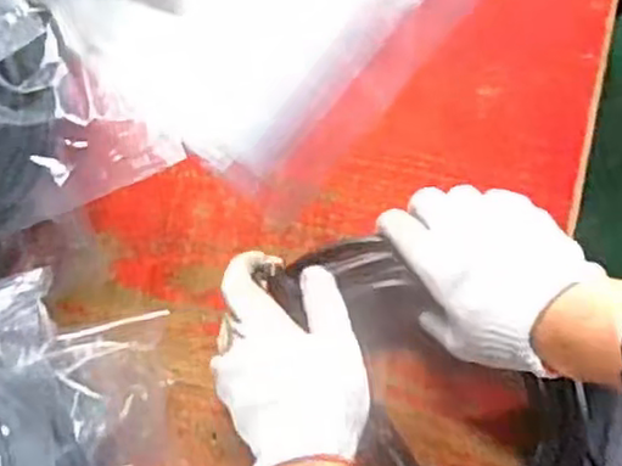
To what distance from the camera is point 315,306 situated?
566 mm

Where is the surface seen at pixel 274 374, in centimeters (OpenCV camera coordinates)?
(-2.8, 9.2, 54.6)

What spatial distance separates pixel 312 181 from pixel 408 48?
133 mm

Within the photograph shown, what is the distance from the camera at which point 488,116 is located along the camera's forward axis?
0.641 metres

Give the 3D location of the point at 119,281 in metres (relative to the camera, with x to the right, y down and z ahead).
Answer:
(-0.159, 0.039, 0.643)

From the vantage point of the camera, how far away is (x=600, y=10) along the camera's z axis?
0.626 meters

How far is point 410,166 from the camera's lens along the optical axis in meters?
0.643

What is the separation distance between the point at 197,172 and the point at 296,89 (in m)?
0.106

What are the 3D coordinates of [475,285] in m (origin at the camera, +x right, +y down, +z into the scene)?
(0.107, 0.032, 0.561)

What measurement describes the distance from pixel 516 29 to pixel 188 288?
334 millimetres

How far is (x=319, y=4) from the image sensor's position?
2.089 ft

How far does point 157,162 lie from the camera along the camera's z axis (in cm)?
54.5

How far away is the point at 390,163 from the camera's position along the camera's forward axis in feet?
2.102

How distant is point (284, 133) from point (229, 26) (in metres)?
0.101

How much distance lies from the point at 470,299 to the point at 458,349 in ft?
0.157

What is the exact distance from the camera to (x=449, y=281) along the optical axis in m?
0.566

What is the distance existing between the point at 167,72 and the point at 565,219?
1.086ft

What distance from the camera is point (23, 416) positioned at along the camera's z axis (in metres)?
0.525
